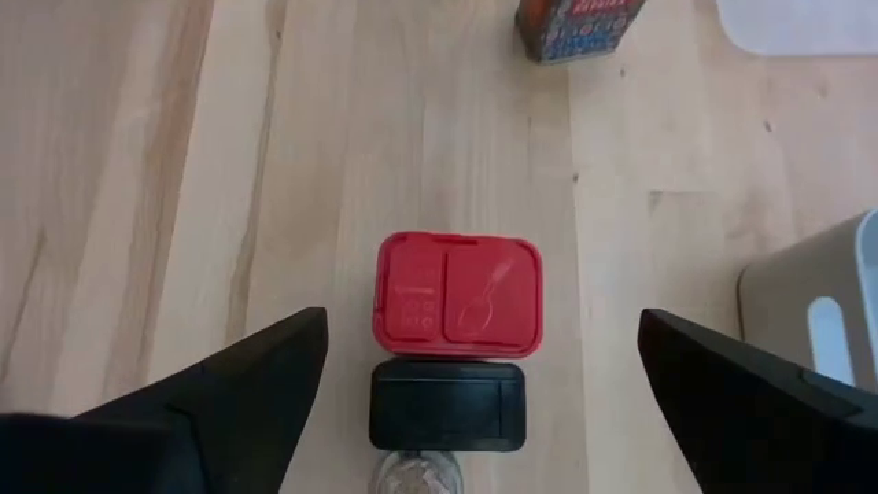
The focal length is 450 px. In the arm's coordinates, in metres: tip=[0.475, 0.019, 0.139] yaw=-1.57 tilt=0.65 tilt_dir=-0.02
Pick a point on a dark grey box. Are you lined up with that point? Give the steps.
Dark grey box: at (449, 404)
Going straight down, the gripper lands at: (467, 344)
Gap right in the picture ≈ -0.007 m
Gap up in the picture ≈ -0.022 m
Picture right, in the arm's axes = (cos(yaw), sin(yaw)) = (cos(-1.57), sin(-1.57)) = (0.001, -1.000)
Picture up, in the arm's axes = (-sin(yaw), cos(yaw)) = (1.000, 0.001)
Move = gap right · picture right + gap up · picture up = -0.007 · (0.001, -1.000) + (-0.022) · (1.000, 0.001) = (-0.022, 0.007) m
Goal = tip + move = (0.475, 0.019) + (-0.022, 0.007) = (0.453, 0.026) m
Length of the move = √((-0.022)² + 0.007²) = 0.023 m
Lined up (within 0.02 m)? 0.023 ≥ 0.02, so no
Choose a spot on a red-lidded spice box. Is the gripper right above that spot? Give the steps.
Red-lidded spice box: at (456, 291)
Going straight down, the gripper lands at: (467, 344)
Gap right in the picture ≈ -0.004 m
Gap up in the picture ≈ 0.019 m
Picture right, in the arm's axes = (cos(yaw), sin(yaw)) = (cos(-1.57), sin(-1.57)) = (0.001, -1.000)
Picture up, in the arm's axes = (-sin(yaw), cos(yaw)) = (1.000, 0.001)
Move = gap right · picture right + gap up · picture up = -0.004 · (0.001, -1.000) + 0.019 · (1.000, 0.001) = (0.019, 0.004) m
Goal = tip + move = (0.475, 0.019) + (0.019, 0.004) = (0.494, 0.023) m
Length of the move = √(0.019² + 0.004²) = 0.019 m
Lined up (within 0.02 m)? 0.019 < 0.02, so yes
